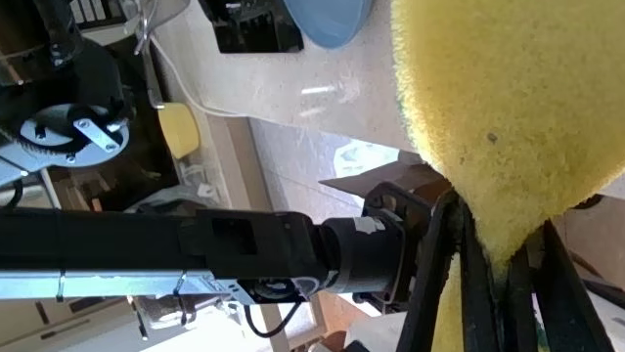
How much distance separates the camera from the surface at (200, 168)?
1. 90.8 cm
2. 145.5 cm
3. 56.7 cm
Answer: 2. 145.5 cm
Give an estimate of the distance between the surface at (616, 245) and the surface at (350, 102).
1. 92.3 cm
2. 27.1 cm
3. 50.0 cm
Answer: 1. 92.3 cm
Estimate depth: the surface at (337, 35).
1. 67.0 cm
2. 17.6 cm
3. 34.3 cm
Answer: 1. 67.0 cm
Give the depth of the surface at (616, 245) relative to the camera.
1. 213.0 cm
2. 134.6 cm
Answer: 2. 134.6 cm
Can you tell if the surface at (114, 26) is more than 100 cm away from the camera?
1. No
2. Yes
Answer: 2. Yes
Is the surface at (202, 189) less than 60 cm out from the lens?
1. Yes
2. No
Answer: 2. No
